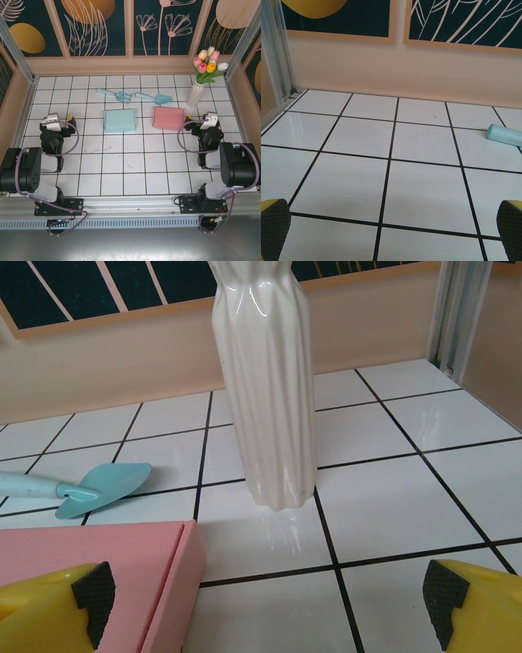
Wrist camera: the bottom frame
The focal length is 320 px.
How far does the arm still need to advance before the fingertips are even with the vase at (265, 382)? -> 11.9 cm
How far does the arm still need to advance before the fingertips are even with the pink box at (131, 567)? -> 6.4 cm
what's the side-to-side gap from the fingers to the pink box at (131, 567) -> left by 7.4 cm
